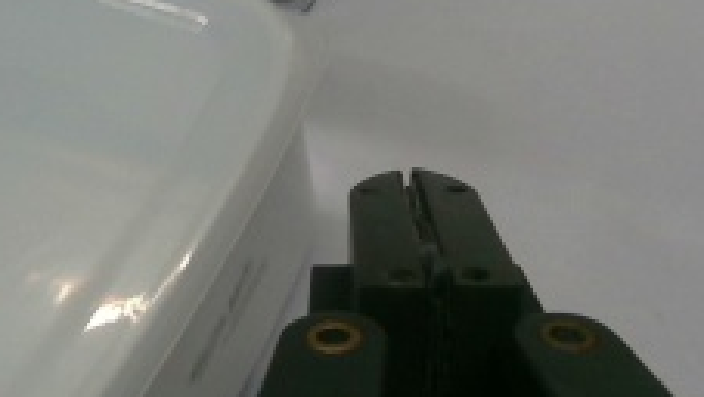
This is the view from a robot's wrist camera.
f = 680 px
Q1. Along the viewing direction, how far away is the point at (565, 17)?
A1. From where the picture was taken, the point at (565, 17) is about 21.7 centimeters away.

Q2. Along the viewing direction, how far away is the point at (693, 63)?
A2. From where the picture was taken, the point at (693, 63) is about 20.2 centimeters away.

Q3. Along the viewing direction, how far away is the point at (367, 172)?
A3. From where the picture was taken, the point at (367, 172) is about 19.2 centimeters away.

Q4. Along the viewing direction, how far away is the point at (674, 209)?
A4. From where the picture was taken, the point at (674, 209) is about 17.7 centimeters away.

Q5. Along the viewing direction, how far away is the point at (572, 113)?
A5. From where the picture was taken, the point at (572, 113) is about 19.7 centimeters away.

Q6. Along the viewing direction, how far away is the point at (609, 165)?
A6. From where the picture was taken, the point at (609, 165) is about 18.6 centimeters away.

